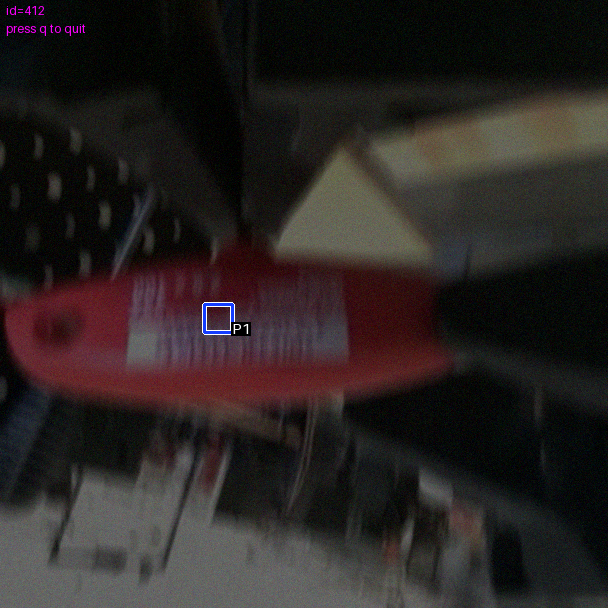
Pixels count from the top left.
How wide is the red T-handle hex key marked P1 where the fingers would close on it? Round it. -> roughly 1 inch
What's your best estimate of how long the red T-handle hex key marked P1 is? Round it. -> I make the red T-handle hex key marked P1 about 3 inches.
